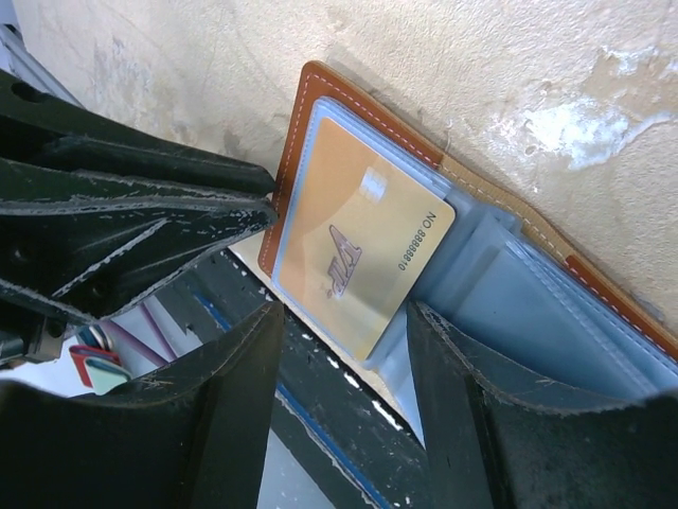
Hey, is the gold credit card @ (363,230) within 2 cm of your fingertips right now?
no
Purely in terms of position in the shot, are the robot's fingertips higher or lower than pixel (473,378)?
higher
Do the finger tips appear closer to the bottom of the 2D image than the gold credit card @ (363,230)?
yes
